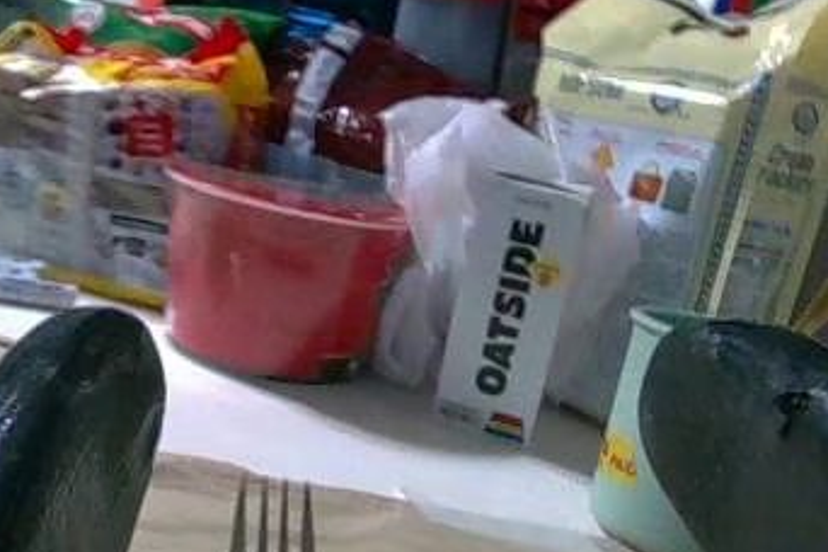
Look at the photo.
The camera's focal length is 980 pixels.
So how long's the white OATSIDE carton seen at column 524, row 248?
about 0.117 m
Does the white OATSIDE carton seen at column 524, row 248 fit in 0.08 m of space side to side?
yes
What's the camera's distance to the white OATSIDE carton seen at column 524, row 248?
about 0.425 m
